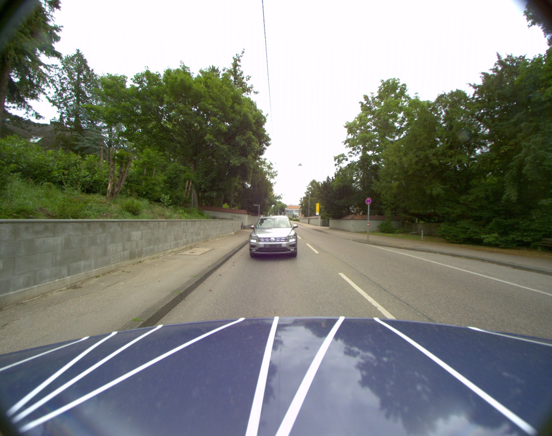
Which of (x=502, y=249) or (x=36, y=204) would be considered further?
(x=502, y=249)

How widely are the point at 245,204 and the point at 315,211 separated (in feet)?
88.0

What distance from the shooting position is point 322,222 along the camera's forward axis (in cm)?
3997

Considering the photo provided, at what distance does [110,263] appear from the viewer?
455cm

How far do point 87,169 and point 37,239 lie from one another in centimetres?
669

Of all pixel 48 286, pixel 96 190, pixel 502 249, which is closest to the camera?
pixel 48 286

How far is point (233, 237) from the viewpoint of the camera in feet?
49.1

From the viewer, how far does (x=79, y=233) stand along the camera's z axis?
3.81 metres

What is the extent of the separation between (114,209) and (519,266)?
15408mm

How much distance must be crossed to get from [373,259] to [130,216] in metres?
9.51

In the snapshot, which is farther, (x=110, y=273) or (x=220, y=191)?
(x=220, y=191)

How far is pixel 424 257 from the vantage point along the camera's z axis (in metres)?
8.74

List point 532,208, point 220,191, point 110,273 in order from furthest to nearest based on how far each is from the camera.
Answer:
point 220,191 → point 532,208 → point 110,273

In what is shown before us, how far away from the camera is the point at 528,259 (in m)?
8.27

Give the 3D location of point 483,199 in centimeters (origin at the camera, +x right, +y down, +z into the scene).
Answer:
(1165, -115, 1094)

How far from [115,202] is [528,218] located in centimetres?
1986

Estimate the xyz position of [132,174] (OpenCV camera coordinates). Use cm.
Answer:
(-718, -224, 961)

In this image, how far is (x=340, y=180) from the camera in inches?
1005

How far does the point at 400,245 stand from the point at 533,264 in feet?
17.3

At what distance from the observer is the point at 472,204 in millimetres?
11395

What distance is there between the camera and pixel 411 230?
69.9 feet

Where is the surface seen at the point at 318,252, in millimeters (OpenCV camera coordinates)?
(1905, 1484, 8881)

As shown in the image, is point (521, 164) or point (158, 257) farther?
point (521, 164)
